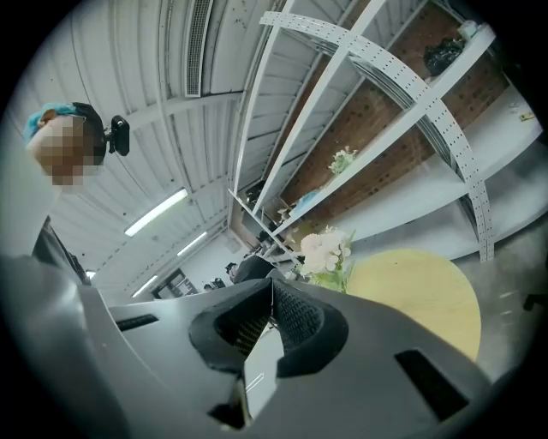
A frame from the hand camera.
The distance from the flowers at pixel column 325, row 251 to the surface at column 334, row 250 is 0.02 m.
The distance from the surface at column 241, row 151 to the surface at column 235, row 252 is 4.61 m.
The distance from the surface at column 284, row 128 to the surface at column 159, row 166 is 1.86 m.
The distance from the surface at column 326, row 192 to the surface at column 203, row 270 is 5.39 m.
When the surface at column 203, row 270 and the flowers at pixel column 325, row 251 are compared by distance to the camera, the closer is the flowers at pixel column 325, row 251.
